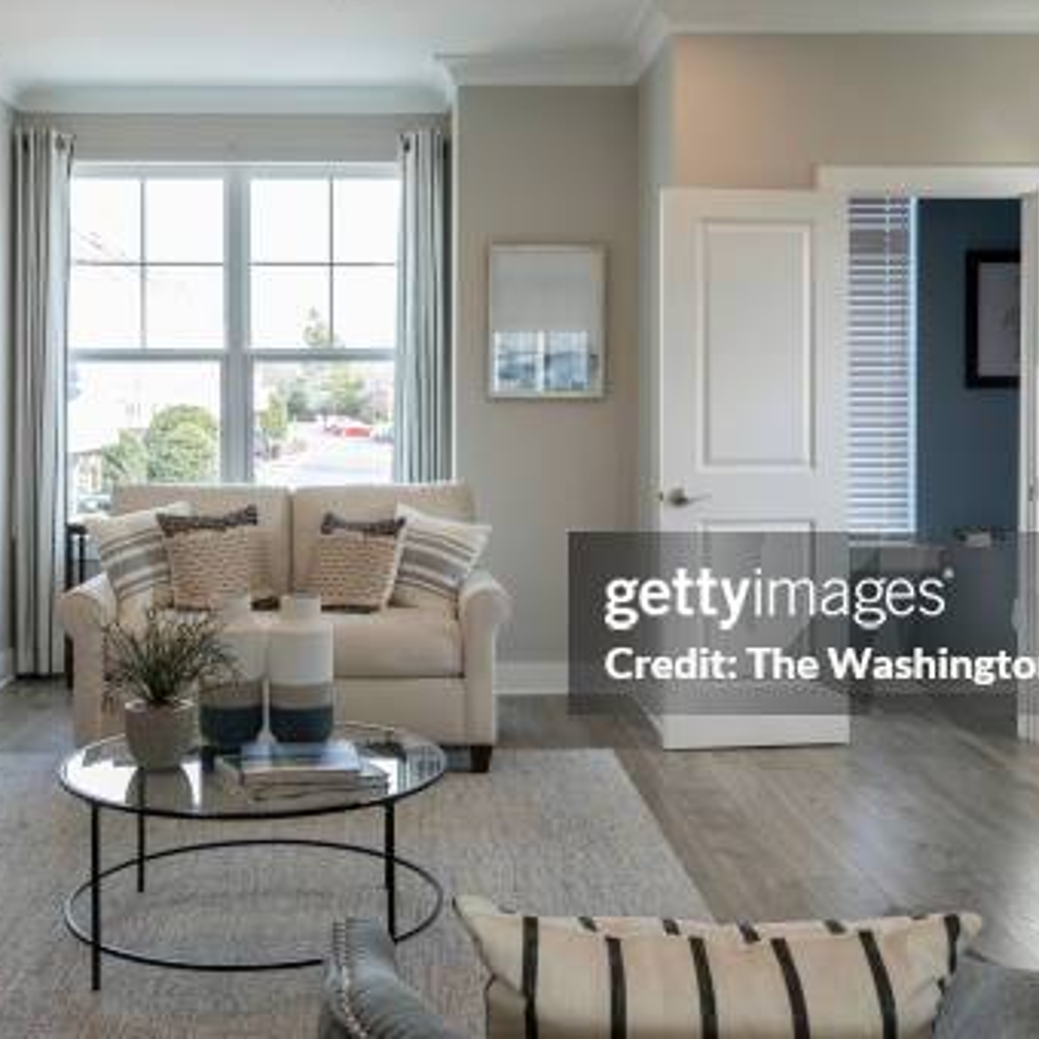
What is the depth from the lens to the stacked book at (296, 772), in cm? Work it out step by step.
Edges: (227, 773), (383, 769)
Real size across the view ≈ 35.6 cm
Size in pixels = √((383 − 227)² + (773 − 769)²) = 156 px
Focal length ≈ 1440 px
Depth = focal length × real size ÷ size in pixels = 1440 × 35.6 ÷ 156 = 328.6 cm
